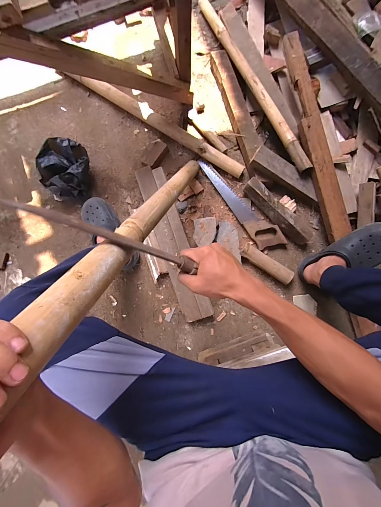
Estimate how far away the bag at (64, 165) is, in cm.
81.4
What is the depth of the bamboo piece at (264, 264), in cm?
79.1
